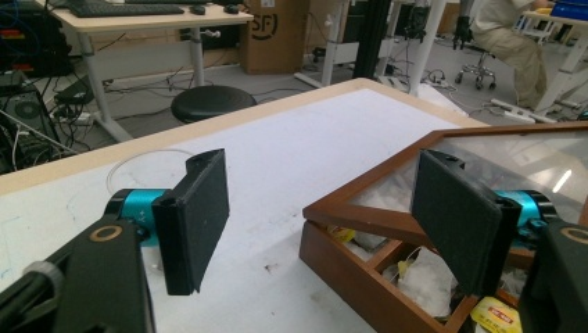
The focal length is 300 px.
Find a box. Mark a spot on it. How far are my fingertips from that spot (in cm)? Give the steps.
Where the fingertips would meet: at (320, 171), depth ≈ 11.2 cm
Box: at (272, 38), depth ≈ 253.7 cm
Forward = object depth - fingertip depth = 253.7 - 11.2 = 242.5 cm
Right of the fingertips ≈ -19.3 cm
Down from the fingertips ≈ -108.6 cm
Distance = √(forward² + right² + down²) = √(242.5² + (-19.3)² + (-108.6)²) = 266.4 cm
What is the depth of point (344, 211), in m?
0.246
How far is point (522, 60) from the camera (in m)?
2.458
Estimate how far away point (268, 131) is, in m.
0.491
